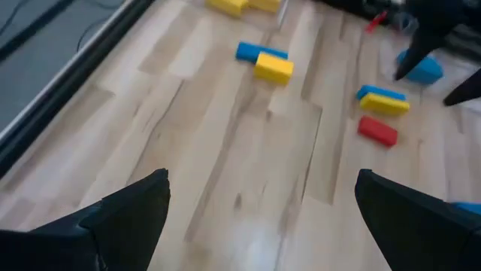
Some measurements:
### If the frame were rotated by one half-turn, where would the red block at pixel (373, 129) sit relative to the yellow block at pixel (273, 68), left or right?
Left.

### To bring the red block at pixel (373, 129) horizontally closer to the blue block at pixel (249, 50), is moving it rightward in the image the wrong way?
Yes.

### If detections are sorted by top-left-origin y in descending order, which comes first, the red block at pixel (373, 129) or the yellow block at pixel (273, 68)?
The red block.

